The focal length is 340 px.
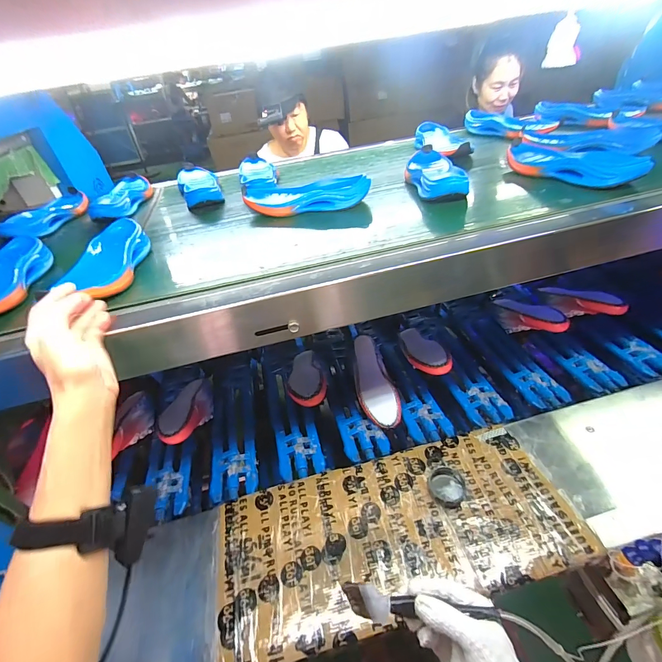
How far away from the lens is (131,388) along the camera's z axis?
83.2cm

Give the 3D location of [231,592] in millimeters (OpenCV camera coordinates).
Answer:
(-151, 396, 520)

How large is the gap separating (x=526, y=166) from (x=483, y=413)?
0.509m

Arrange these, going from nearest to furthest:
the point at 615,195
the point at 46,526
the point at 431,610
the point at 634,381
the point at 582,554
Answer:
the point at 46,526 < the point at 431,610 < the point at 582,554 < the point at 615,195 < the point at 634,381

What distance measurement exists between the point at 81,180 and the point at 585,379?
1.411 metres

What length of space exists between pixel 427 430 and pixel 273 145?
124.2cm

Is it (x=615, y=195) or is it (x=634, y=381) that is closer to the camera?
(x=615, y=195)

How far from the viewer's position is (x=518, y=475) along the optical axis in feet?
1.977

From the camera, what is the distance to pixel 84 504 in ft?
1.000

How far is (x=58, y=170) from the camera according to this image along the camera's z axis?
898mm

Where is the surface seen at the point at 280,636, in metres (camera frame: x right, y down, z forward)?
(-0.069, 0.422, 0.474)

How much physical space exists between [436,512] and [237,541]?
33.6 cm

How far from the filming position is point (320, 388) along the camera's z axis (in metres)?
0.707

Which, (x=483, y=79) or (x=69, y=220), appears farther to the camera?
(x=483, y=79)

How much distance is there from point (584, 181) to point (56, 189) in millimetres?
1202

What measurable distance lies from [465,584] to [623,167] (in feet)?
2.302

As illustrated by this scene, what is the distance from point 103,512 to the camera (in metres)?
0.318

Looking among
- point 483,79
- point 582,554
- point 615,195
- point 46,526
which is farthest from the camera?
point 483,79

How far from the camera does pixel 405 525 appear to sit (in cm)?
56.2

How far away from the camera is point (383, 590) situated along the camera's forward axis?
50.3 cm

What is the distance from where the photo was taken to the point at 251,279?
19.18 inches

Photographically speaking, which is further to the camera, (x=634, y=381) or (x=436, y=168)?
(x=634, y=381)

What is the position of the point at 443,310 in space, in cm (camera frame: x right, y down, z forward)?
(34.5, -6.3, 105.2)
